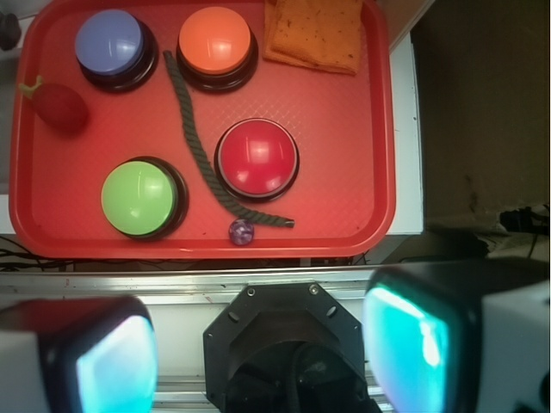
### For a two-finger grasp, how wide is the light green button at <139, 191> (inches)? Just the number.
2.7

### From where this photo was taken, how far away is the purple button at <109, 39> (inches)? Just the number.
10.5

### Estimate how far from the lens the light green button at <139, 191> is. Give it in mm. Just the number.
263

